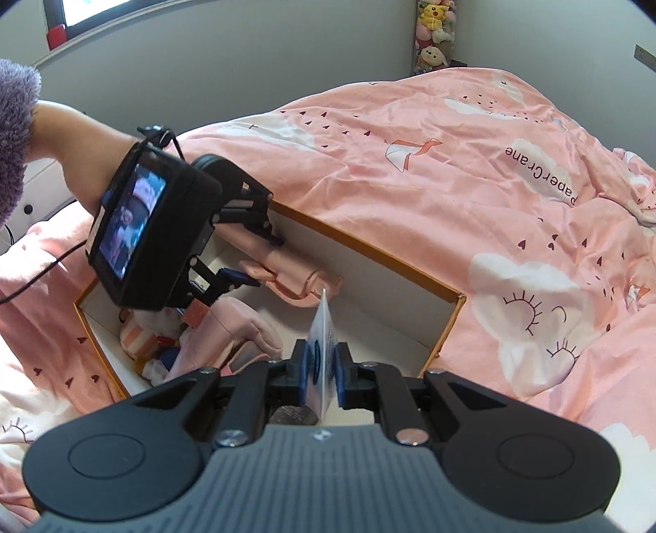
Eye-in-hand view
Q: I need the depth offset of the point at (357, 26) relative to the point at (108, 222), please.
Options: 48in | 67in
A: 48in
Q: Relative to the camera, is the point at (505, 422) nearer than the point at (283, 228)?
Options: No | Yes
A: Yes
Q: Nearer to camera: the point at (117, 339), or the point at (370, 15)?
Options: the point at (370, 15) | the point at (117, 339)
A: the point at (117, 339)
Q: How far apart, point to point, are the point at (505, 422) and the point at (117, 339)?
Options: 40in | 15in | 24in | 66in
A: 15in
